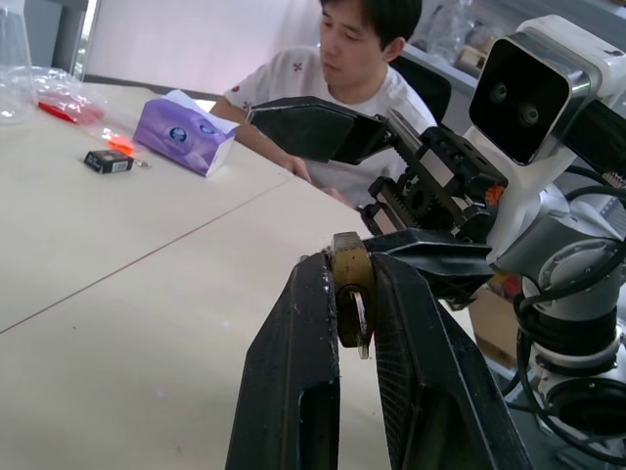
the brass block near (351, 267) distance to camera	3.7 in
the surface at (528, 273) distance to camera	9.4 in
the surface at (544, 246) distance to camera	8.8 in
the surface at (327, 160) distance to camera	6.9 in
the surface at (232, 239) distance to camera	17.2 in
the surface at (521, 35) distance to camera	5.7 in
